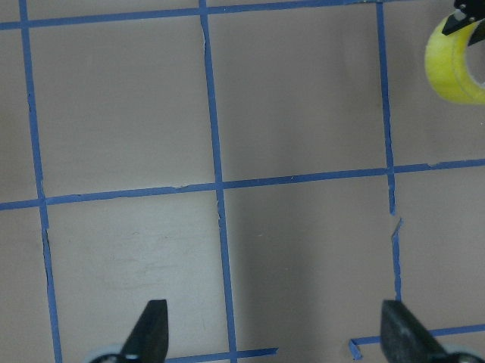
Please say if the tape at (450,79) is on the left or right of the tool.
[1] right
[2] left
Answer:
1
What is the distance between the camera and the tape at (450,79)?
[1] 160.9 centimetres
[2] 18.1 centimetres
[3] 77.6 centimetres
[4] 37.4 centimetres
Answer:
4
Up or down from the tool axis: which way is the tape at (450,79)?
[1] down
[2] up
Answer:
2
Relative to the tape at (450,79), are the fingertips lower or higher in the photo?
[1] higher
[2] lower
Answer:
2
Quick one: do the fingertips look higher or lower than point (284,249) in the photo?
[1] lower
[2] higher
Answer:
1
